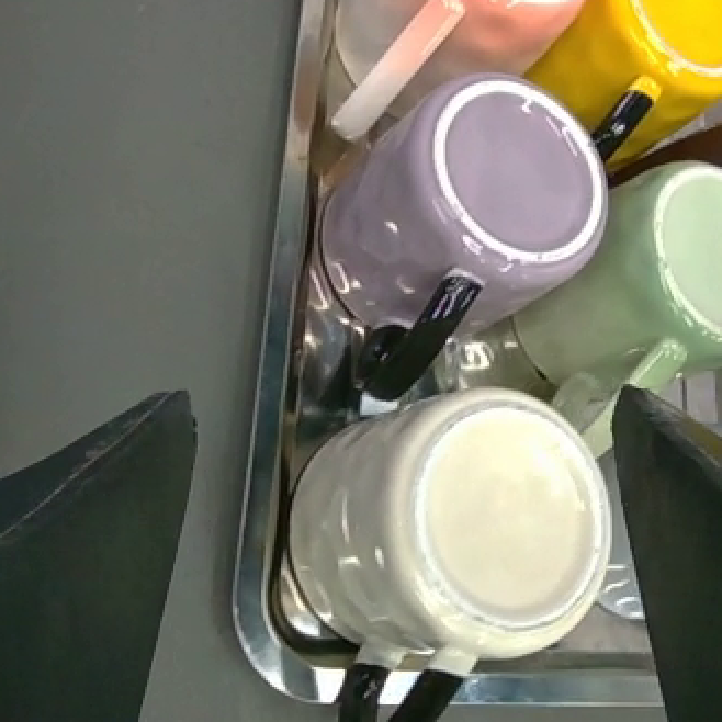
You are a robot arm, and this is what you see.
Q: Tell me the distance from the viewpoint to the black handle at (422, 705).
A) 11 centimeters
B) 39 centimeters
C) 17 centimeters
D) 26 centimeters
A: D
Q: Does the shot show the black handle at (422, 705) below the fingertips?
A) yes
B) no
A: A
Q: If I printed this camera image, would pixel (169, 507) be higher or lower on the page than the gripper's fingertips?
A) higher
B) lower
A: B
